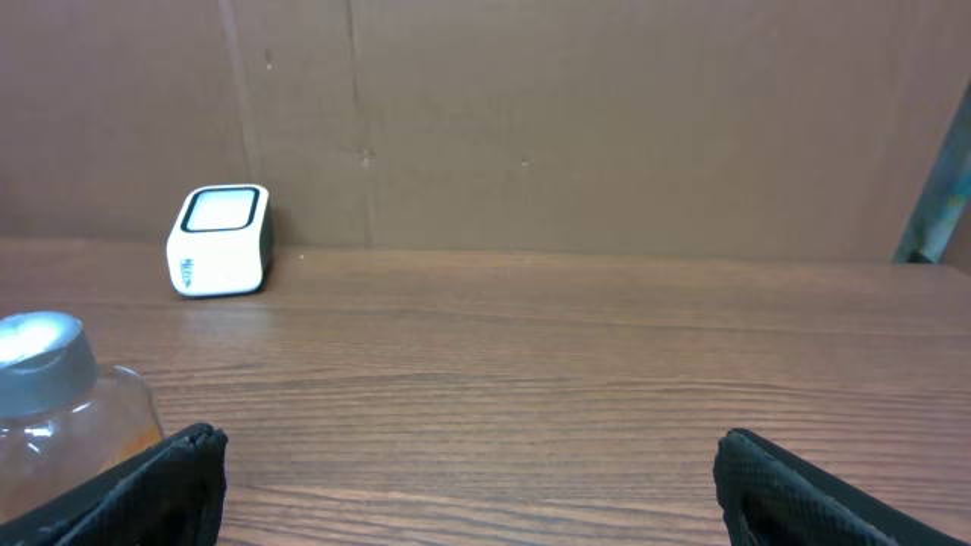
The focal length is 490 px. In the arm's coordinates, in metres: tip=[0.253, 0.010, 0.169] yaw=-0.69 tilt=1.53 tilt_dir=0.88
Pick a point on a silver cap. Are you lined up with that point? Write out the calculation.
Silver cap: pixel (49, 366)
Spot straight below the gripper: below the image
Offset right in the image ≈ -0.147 m
Offset up in the image ≈ 0.063 m
Image right, in the arm's axes = (cos(yaw), sin(yaw)) = (cos(-0.69), sin(-0.69)) = (0.771, -0.637)
Image up, in the arm's axes = (-sin(yaw), cos(yaw)) = (0.637, 0.771)
Move = offset right × image right + offset up × image up = -0.147 × (0.771, -0.637) + 0.063 × (0.637, 0.771) = (-0.073, 0.142) m
New position = tip + move = (0.253, 0.010) + (-0.073, 0.142) = (0.180, 0.152) m
Length of the move = √((-0.073)² + 0.142²) = 0.160 m
Lined up (within 0.02 m)? 0.160 ≥ 0.02, so no
